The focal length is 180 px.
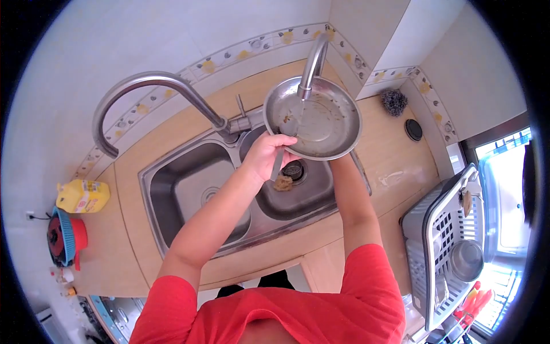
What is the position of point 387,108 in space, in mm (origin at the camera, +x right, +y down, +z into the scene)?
(374, -234, 424)

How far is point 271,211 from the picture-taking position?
0.59 meters

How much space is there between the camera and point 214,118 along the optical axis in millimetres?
373

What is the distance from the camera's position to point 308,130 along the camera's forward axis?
13.91 inches

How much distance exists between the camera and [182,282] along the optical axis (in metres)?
0.21

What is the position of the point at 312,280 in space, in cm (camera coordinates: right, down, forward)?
(12.3, 27.5, 43.2)

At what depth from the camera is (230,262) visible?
0.46 m

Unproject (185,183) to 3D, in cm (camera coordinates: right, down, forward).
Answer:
(-33.4, 0.3, 65.0)

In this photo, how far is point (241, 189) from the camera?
301 millimetres

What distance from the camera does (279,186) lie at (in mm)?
600

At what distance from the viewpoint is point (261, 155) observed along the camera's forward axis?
11.59 inches

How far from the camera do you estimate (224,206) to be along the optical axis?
0.964 ft

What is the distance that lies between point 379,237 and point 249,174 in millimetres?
278

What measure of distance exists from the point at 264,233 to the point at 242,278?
0.15 metres
